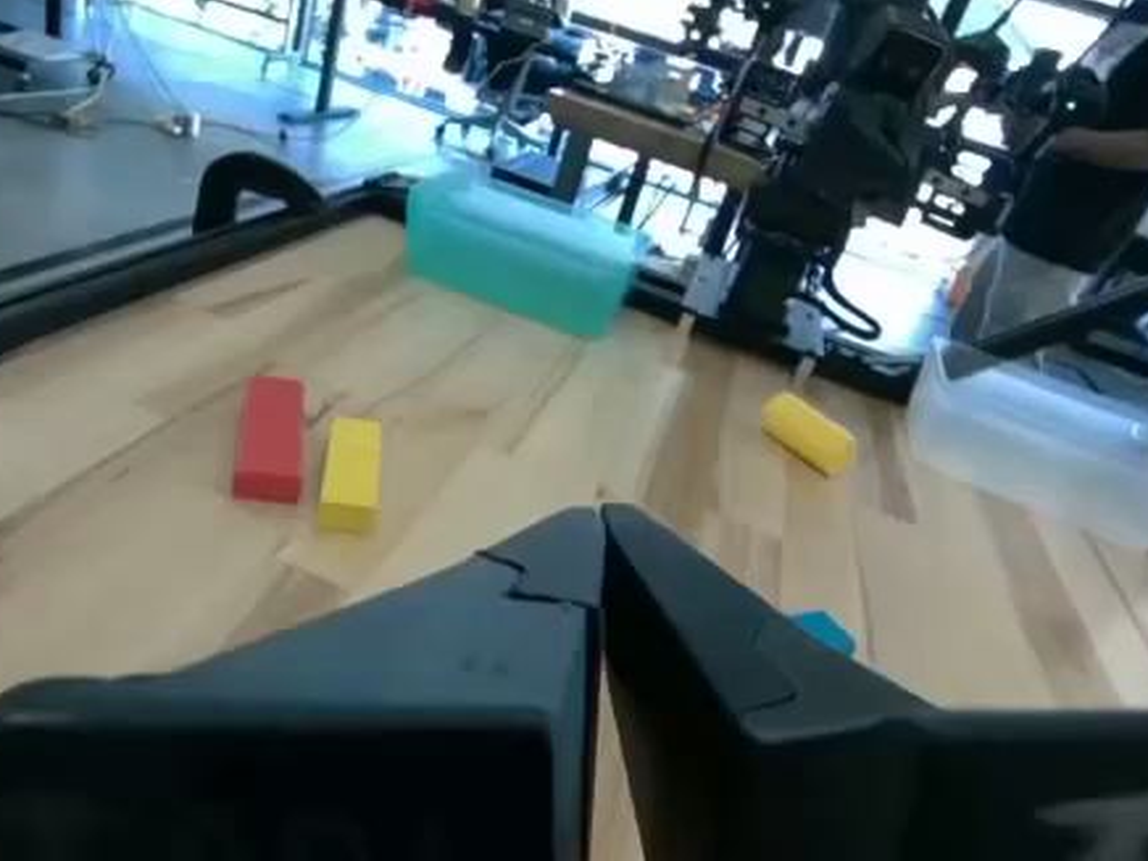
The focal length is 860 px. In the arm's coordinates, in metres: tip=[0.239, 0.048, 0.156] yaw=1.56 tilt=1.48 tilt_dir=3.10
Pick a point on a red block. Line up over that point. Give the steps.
Red block: at (272, 414)
Going straight down, the gripper lands: below the picture
Error right in the picture: about -0.090 m
Error up in the picture: about 0.282 m
Picture right, in the arm's axes = (cos(yaw), sin(yaw)) = (cos(1.56), sin(1.56)) = (0.011, 1.000)
Picture up, in the arm's axes = (-sin(yaw), cos(yaw)) = (-1.000, 0.011)
Move = error right * picture right + error up * picture up = -0.090 * (0.011, 1.000) + 0.282 * (-1.000, 0.011) = (-0.283, -0.087) m
Target = tip + move = (0.239, 0.048) + (-0.283, -0.087) = (-0.044, -0.039) m
Length of the move = sqrt((-0.283)^2 + (-0.087)^2) = 0.296 m
Lined up to begin with (within 0.02 m)? 0.296 >= 0.02, so no
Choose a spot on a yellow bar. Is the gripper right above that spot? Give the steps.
Yellow bar: at (354, 441)
Going straight down, the gripper lands: below the picture
Error right in the picture: about -0.048 m
Error up in the picture: about 0.275 m
Picture right, in the arm's axes = (cos(yaw), sin(yaw)) = (cos(1.56), sin(1.56)) = (0.011, 1.000)
Picture up, in the arm's axes = (-sin(yaw), cos(yaw)) = (-1.000, 0.011)
Move = error right * picture right + error up * picture up = -0.048 * (0.011, 1.000) + 0.275 * (-1.000, 0.011) = (-0.276, -0.045) m
Target = tip + move = (0.239, 0.048) + (-0.276, -0.045) = (-0.037, 0.003) m
Length of the move = sqrt((-0.276)^2 + (-0.045)^2) = 0.280 m
Lined up (within 0.02 m)? 0.280 >= 0.02, so no
